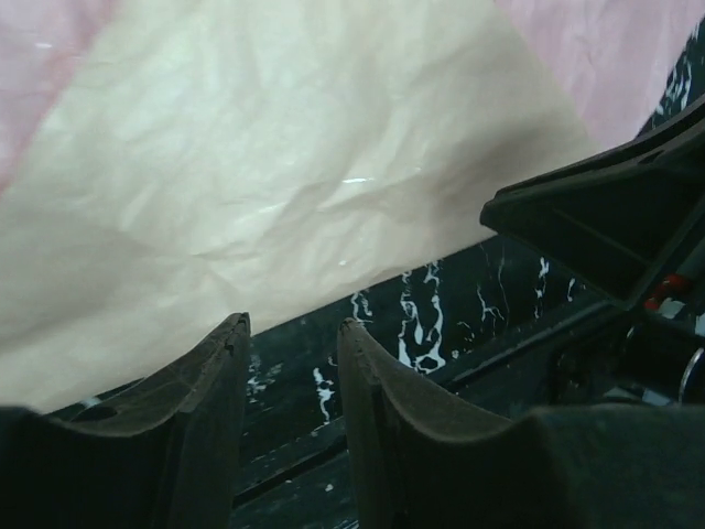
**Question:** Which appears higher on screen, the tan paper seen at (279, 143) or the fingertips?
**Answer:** The tan paper seen at (279, 143).

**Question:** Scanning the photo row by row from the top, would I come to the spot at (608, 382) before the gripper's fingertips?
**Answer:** No.

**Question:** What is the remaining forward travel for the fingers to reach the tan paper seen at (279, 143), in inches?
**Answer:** Approx. 4.4 in.

